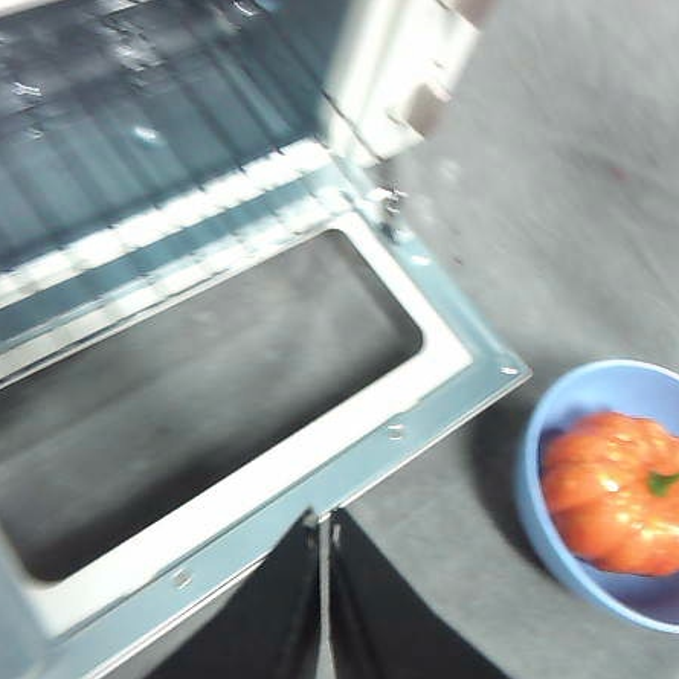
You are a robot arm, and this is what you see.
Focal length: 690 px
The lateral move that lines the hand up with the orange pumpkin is 14.9 centimeters right.
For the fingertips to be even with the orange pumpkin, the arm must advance 20.1 centimeters.
